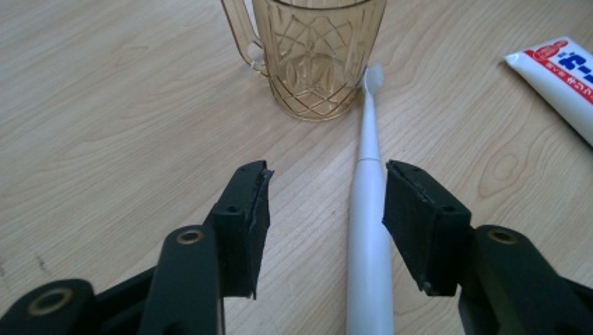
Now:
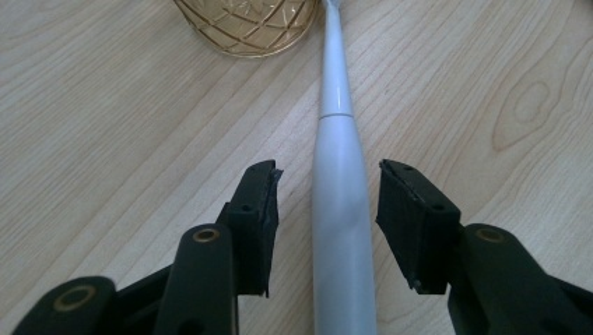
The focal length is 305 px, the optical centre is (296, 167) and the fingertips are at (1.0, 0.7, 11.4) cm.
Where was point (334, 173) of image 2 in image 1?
[366, 198]
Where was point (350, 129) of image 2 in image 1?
[378, 169]
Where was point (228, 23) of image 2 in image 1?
[305, 96]
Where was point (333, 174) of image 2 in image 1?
[365, 198]
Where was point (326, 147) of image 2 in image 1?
[361, 180]
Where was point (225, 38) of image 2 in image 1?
[300, 106]
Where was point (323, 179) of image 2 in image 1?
[358, 201]
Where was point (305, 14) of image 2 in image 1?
[351, 97]
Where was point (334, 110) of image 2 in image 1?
[368, 156]
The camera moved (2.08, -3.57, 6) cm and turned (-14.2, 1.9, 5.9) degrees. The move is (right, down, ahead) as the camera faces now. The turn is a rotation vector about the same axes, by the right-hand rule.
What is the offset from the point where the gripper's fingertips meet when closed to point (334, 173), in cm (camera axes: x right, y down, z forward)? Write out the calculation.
Same point in image 1: (366, 198)
Lens distortion: small
With the camera's turn undone = (366, 198) rotated by (14.2, -1.9, -5.9) degrees = (355, 115)
Disparity in y = 115 − 173 = -58 px
Pixels from centre = 115 − 167 = -52 px
Depth = (focal length × move down − pixels from centre × move ahead) / disparity = (305 × (-3.57) − (-52) × 6) / (-58) = (-1088.85 − (-312)) / (-58) = -776.85 / (-58) = 13.4 cm
Right of the camera = (x − centre x) × depth / focal length = (334 − 296) × 13.4 / 305 = 1.7 cm
Down from the camera = (y − centre y) × depth / focal length = (173 − 167) × 13.4 / 305 = 0.3 cm
From the fingertips = (right, down, depth) − fingertips = (1.7, 0.3, 13.4) − (1.0, 0.7, 11.4) = (0.7, -0.4, 2.0) cm
Between the fingers? no
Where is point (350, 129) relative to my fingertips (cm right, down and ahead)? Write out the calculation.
Same point in image 1: (378, 169)
Lens distortion: small
With the camera's turn undone = (378, 169) rotated by (14.2, -1.9, -5.9) degrees = (366, 84)
Disparity in y = 84 − 129 = -45 px
Pixels from centre = 84 − 167 = -83 px
Depth = (focal length × move down − pixels from centre × move ahead) / disparity = (305 × (-3.57) − (-83) × 6) / (-45) = (-1088.85 − (-498)) / (-45) = -590.85 / (-45) = 13.1 cm
Right of the camera = (x − centre x) × depth / focal length = (350 − 296) × 13.1 / 305 = 2.3 cm
Down from the camera = (y − centre y) × depth / focal length = (129 − 167) × 13.1 / 305 = -1.6 cm
From the fingertips = (right, down, depth) − fingertips = (2.3, -1.6, 13.1) − (1.0, 0.7, 11.4) = (1.3, -2.3, 1.7) cm
Between the fingers? no
